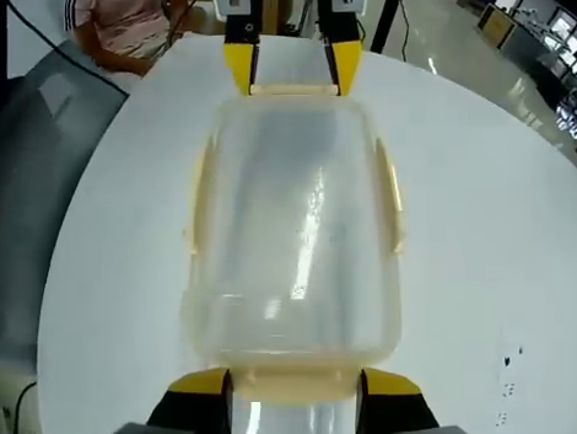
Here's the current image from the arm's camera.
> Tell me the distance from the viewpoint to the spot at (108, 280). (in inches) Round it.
approx. 9 in
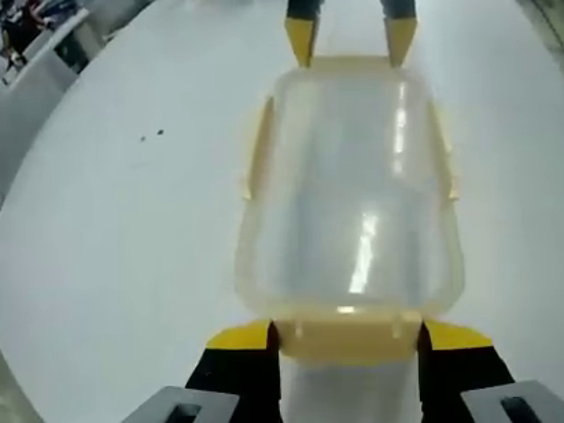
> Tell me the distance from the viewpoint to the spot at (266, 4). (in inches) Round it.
approx. 20 in
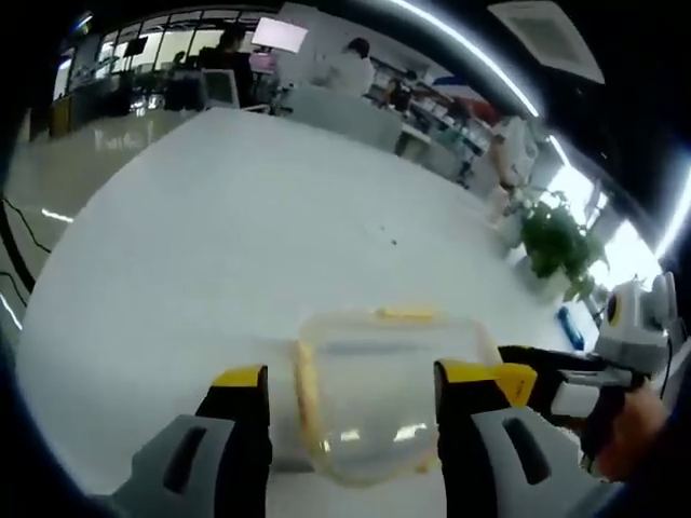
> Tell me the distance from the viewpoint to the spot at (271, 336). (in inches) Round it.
approx. 7 in
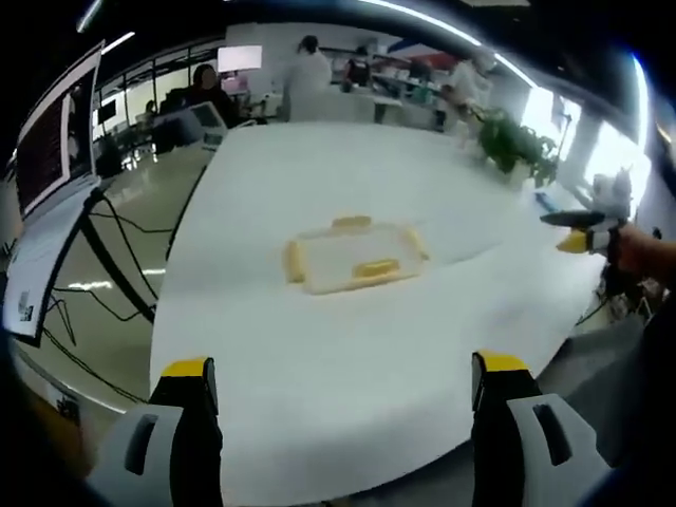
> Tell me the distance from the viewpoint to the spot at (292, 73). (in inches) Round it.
approx. 67 in
